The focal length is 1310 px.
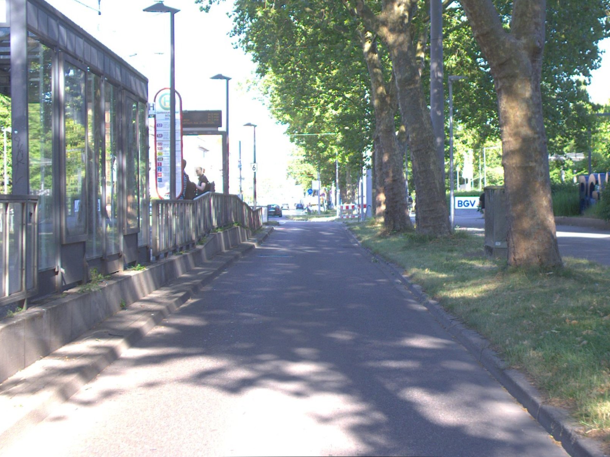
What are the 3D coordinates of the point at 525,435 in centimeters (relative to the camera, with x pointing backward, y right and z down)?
(-826, 140, 131)

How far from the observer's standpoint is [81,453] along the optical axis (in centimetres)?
761

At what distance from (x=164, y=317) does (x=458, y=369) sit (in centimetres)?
463

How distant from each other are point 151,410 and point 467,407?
2.23m

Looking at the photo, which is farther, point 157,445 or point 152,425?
point 152,425

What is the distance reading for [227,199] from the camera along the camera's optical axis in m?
32.0

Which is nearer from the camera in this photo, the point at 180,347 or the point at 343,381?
the point at 343,381

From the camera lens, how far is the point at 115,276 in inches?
583

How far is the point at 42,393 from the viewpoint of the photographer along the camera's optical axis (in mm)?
8988

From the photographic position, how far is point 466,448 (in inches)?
307

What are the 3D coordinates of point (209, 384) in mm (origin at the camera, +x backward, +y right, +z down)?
(-10219, -741, 1214)

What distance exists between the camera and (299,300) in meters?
18.3

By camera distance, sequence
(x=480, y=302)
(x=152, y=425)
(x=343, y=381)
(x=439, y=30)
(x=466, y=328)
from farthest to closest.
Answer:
(x=439, y=30) > (x=480, y=302) > (x=466, y=328) > (x=343, y=381) > (x=152, y=425)

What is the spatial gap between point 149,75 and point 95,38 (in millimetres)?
4430

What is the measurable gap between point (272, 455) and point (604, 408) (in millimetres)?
2154

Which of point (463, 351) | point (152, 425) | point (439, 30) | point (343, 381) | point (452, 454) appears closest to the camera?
point (452, 454)

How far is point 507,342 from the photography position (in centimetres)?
1186

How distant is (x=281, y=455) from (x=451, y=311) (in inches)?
330

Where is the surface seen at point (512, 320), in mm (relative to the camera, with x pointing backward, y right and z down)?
(-13305, 2117, 933)

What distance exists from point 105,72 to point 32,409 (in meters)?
7.63

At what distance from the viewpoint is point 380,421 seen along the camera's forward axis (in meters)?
8.78

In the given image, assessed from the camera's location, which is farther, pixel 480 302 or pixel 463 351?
pixel 480 302

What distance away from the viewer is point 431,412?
904cm
